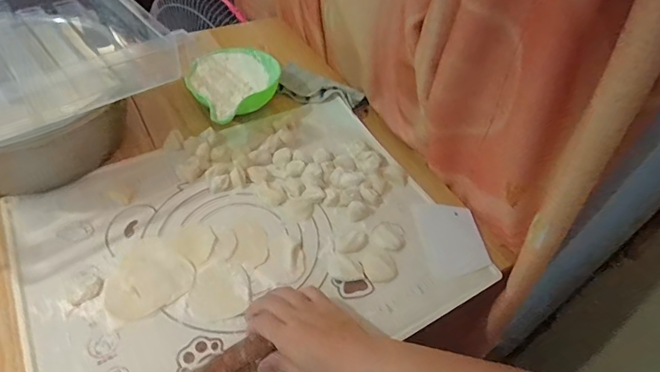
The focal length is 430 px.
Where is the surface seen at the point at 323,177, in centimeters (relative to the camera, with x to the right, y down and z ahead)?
(-0.9, -1.1, 60.5)

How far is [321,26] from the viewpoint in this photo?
0.79m

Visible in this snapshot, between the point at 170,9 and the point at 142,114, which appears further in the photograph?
the point at 170,9

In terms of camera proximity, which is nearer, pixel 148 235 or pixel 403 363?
pixel 403 363

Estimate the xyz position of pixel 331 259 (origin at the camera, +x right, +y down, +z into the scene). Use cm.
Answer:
(0.2, 9.0, 52.7)

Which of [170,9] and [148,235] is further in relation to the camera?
[170,9]

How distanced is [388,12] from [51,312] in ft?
1.80

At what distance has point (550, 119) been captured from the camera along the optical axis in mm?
459

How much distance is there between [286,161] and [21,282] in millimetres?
346

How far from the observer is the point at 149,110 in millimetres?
690

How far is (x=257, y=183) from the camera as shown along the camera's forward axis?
0.60 meters

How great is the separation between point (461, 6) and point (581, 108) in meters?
0.16

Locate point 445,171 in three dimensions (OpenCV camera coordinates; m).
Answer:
(0.165, -0.020, 0.614)

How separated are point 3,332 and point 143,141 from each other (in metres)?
0.31

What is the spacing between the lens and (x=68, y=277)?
1.593ft

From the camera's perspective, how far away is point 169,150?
0.63 m

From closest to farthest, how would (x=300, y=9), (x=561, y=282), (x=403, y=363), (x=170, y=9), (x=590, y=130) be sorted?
(x=403, y=363), (x=590, y=130), (x=561, y=282), (x=300, y=9), (x=170, y=9)

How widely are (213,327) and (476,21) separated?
1.380 feet

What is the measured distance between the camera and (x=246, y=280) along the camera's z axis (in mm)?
498

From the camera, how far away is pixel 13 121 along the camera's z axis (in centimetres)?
49.3

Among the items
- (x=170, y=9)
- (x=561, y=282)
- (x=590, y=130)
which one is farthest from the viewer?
(x=170, y=9)

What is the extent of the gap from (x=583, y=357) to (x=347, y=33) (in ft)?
2.36

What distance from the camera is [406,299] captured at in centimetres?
50.4
